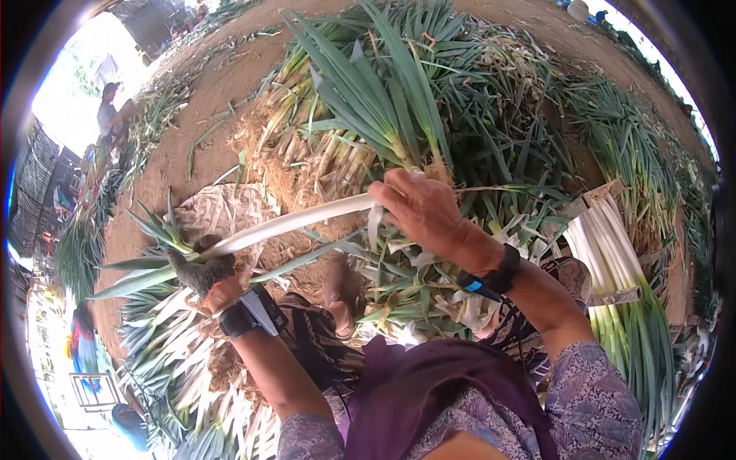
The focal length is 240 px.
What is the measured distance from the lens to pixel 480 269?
0.854ft

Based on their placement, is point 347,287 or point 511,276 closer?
point 511,276

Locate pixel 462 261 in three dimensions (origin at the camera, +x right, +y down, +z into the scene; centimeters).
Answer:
(11.0, 2.6, 26.5)

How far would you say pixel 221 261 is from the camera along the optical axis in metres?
0.29

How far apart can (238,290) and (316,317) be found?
171 millimetres

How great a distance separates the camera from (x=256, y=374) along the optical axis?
24.6 cm

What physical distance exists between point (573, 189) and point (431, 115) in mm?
681

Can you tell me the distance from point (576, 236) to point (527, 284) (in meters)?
0.43

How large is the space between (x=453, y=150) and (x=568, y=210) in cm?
45.0

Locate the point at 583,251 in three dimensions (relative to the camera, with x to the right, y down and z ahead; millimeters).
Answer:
(568, 30, 433)

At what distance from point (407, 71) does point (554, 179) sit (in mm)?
679

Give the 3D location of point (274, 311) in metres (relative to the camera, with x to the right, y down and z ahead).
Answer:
(-0.119, 0.089, 0.268)

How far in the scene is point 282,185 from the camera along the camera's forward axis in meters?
0.75

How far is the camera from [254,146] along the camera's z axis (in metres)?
0.72

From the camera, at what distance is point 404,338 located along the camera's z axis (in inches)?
24.76

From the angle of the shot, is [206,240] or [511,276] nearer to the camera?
[511,276]

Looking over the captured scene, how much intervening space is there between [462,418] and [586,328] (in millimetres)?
193

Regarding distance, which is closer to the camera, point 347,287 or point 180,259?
point 180,259

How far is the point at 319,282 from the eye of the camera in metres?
0.77

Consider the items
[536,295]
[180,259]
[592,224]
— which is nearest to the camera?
[536,295]

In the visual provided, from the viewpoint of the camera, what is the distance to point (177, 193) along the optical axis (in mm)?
1025

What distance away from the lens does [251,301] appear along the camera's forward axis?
25.5 centimetres

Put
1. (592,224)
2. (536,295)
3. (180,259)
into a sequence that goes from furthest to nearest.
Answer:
1. (592,224)
2. (180,259)
3. (536,295)
